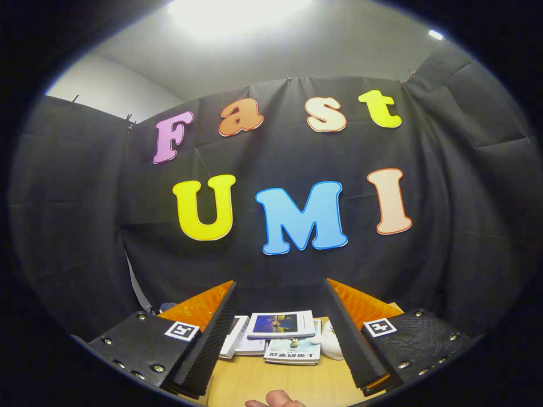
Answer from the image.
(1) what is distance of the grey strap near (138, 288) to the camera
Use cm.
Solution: 99.3 cm.
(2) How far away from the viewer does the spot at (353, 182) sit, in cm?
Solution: 66.4 cm.
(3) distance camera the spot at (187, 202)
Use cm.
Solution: 85.3 cm.
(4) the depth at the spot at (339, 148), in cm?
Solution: 67.5 cm.
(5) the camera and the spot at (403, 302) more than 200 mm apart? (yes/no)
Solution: Yes.
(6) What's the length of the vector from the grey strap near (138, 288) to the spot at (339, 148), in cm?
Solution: 165.3 cm.
